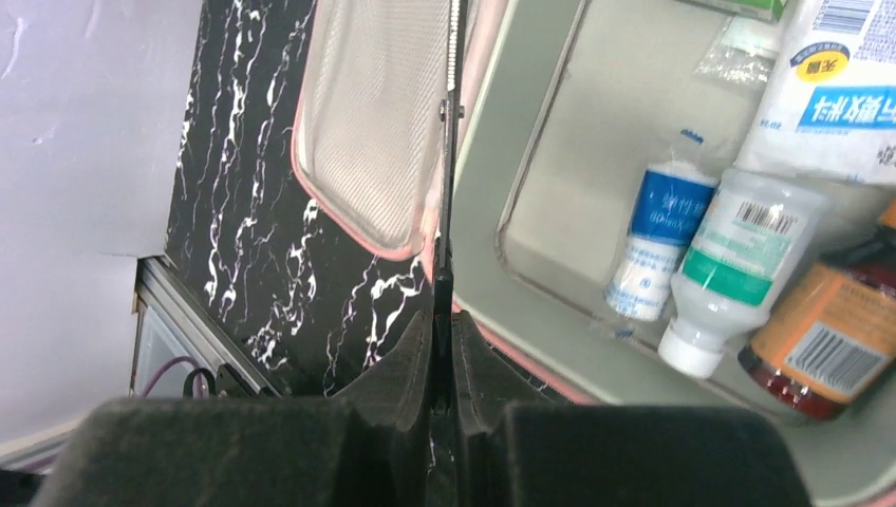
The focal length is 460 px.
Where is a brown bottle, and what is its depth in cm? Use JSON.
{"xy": [835, 338], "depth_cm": 18.7}
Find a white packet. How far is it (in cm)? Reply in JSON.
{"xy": [846, 86], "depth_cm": 19.0}
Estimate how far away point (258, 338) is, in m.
0.520
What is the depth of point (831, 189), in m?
0.201
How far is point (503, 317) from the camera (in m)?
0.255
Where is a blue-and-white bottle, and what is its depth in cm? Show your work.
Position in the image: (655, 248)
Edges: (623, 314), (699, 137)
Size in the image = √((699 − 623)² + (314 − 137)²) = 193 px
Real size ≈ 9.8 cm
Depth = focal length × real size ÷ size in the image = 460 × 9.8 ÷ 193 = 23.4 cm
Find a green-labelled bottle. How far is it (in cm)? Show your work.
Position in the image: (740, 265)
Edges: (685, 374), (782, 178)
Size in the image = √((782 − 685)² + (374 − 178)²) = 219 px
Real size ≈ 10.3 cm
Depth = focal length × real size ÷ size in the image = 460 × 10.3 ÷ 219 = 21.6 cm
